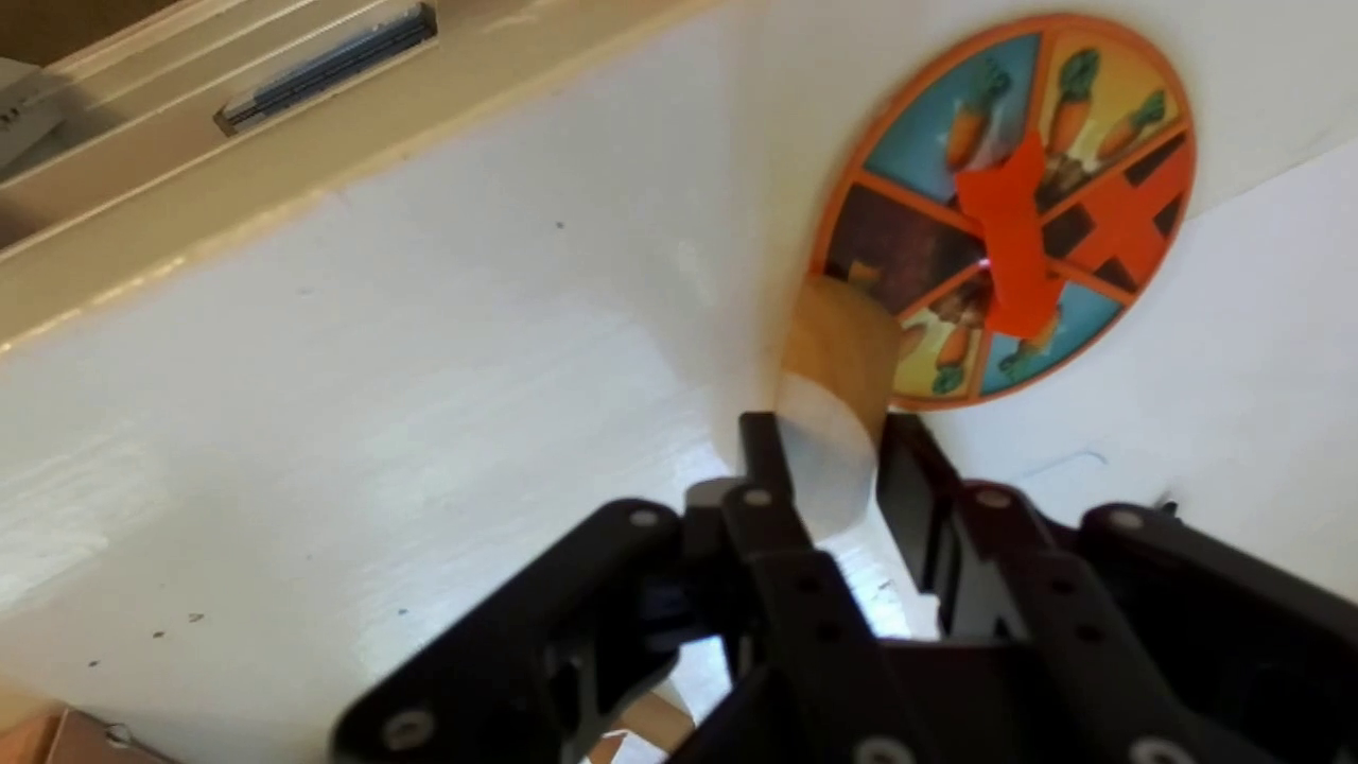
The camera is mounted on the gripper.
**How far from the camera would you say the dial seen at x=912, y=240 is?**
17.6 centimeters

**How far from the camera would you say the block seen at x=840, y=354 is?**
16.6 centimeters

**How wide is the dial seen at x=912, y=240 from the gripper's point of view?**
8.2 centimeters

